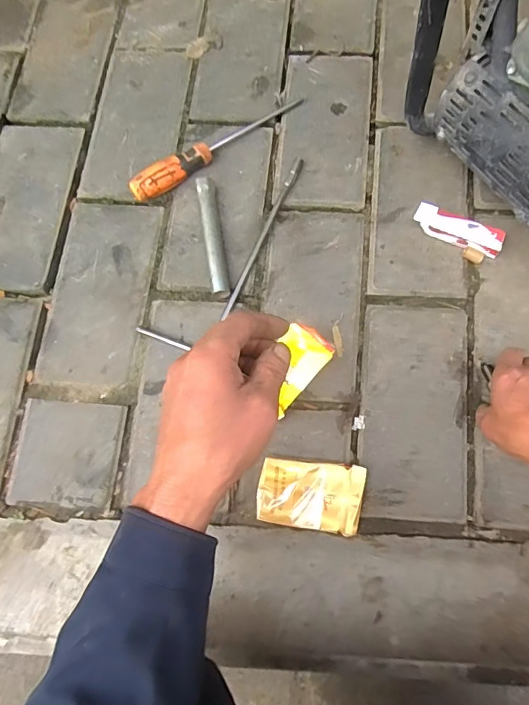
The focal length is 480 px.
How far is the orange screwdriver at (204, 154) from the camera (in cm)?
59.9
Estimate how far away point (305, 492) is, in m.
0.48
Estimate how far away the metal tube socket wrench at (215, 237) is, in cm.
56.8
